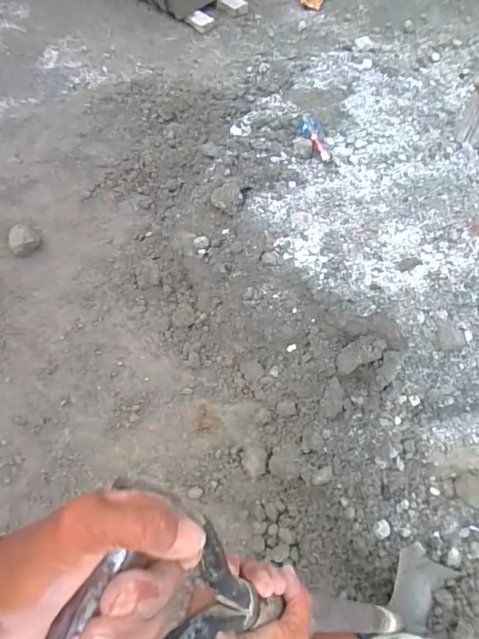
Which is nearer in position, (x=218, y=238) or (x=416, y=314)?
(x=416, y=314)

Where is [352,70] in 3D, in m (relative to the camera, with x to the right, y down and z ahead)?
(0.468, -1.029, 1.812)

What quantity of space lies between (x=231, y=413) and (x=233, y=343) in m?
0.198

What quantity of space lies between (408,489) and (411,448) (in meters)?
0.094

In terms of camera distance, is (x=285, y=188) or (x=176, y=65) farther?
(x=176, y=65)

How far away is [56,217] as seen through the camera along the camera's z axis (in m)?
1.642

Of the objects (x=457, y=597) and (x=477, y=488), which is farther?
(x=477, y=488)

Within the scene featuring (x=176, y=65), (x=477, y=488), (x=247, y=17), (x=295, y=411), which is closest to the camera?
(x=477, y=488)

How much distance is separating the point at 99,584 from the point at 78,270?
1423 millimetres

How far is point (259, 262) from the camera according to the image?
1.171 metres

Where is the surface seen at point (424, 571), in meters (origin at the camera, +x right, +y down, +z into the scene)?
(0.364, 0.494, 0.851)

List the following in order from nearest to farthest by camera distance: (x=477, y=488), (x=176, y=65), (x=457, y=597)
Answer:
(x=457, y=597) < (x=477, y=488) < (x=176, y=65)

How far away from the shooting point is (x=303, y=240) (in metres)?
1.163

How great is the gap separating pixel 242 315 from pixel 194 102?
1.160 meters

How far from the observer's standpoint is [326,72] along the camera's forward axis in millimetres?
1799

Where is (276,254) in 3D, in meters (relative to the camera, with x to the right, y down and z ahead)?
(0.096, -0.169, 1.146)

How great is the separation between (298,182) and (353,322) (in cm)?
48.6

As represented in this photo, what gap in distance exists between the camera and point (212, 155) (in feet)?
4.810

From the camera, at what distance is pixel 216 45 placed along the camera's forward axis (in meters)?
2.310

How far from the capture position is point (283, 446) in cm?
112.6

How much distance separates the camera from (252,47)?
221.4 centimetres

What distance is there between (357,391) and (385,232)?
434 mm

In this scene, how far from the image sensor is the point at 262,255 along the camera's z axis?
1162mm
